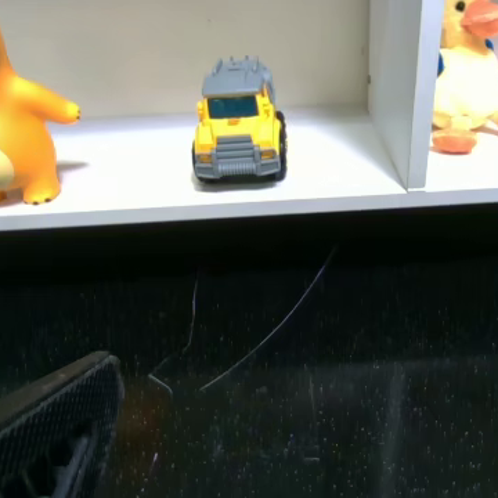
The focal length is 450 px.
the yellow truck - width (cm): 5.6
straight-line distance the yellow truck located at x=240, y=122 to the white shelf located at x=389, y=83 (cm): 12.3
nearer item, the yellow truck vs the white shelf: yellow truck
